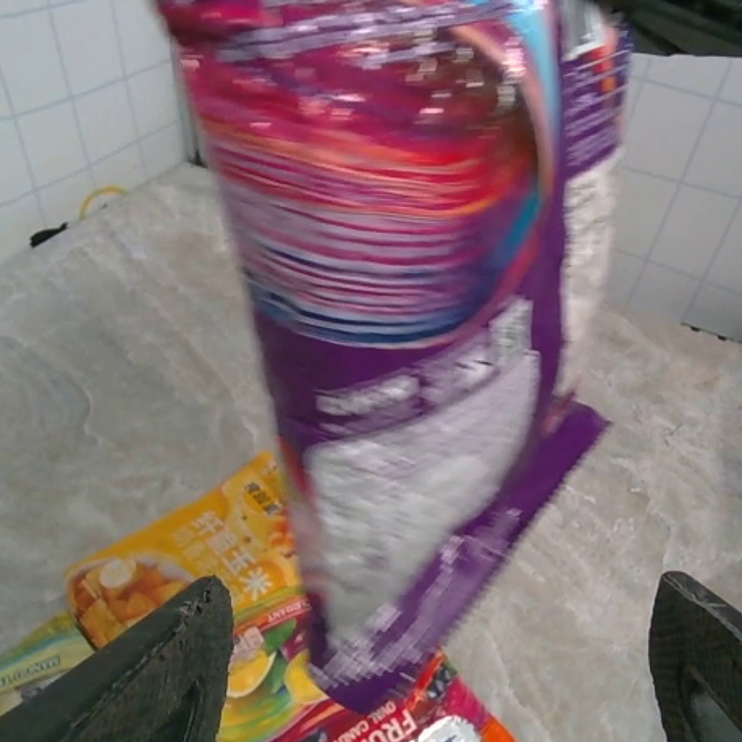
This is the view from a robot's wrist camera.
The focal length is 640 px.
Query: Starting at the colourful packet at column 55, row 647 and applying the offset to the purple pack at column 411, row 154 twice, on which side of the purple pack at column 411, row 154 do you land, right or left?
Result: Right.
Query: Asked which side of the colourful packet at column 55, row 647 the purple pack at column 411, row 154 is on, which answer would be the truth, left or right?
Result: Right.
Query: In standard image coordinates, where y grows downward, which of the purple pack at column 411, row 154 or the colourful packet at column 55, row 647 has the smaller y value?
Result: The purple pack.
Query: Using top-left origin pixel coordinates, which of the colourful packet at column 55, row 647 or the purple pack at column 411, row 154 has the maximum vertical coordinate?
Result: The colourful packet.
